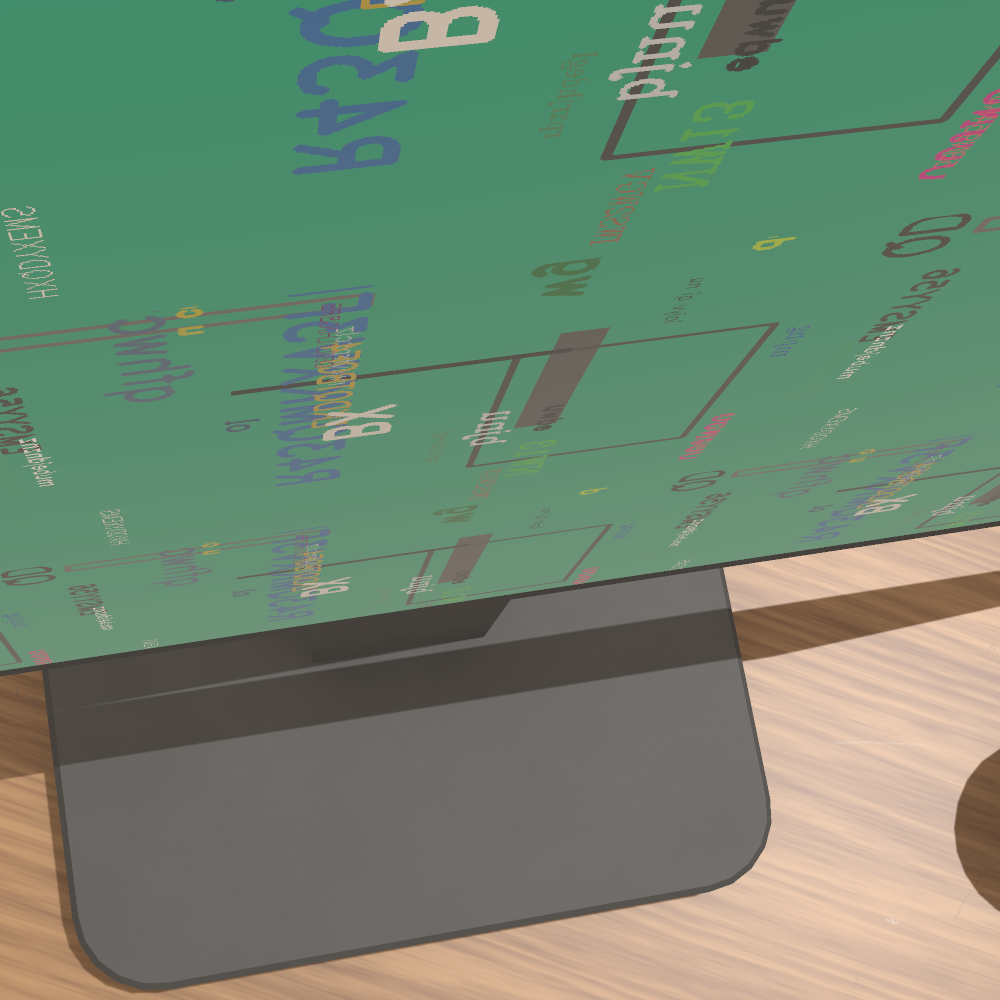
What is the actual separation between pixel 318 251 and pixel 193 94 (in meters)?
0.045

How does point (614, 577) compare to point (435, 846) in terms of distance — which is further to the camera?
point (435, 846)

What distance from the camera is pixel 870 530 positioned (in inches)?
18.47

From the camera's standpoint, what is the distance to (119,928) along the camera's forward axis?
564 mm

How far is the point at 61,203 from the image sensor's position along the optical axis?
0.624 ft

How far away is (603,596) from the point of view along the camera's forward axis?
1.994ft

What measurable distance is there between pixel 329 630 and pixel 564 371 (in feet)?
0.872

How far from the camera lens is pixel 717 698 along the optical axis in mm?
605

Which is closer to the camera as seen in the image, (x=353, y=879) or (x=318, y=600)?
(x=318, y=600)

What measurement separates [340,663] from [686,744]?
0.113 meters

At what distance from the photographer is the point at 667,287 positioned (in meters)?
0.251

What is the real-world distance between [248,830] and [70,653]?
0.151m

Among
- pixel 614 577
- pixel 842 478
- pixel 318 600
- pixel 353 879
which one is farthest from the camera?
pixel 353 879

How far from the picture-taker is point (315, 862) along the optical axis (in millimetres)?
576

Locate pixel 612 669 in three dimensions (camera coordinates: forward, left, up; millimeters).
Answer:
(602, -36, -54)

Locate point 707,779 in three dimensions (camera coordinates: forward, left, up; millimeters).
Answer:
(598, -66, -89)

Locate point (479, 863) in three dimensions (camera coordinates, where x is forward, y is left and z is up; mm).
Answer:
(582, 6, -113)

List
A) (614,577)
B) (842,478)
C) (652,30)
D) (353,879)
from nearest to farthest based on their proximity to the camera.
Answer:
(652,30) < (842,478) < (614,577) < (353,879)

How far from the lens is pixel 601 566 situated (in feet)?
1.483

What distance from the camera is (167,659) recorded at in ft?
1.919

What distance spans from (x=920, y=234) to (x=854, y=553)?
39.4cm

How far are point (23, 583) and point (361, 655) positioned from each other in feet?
0.788
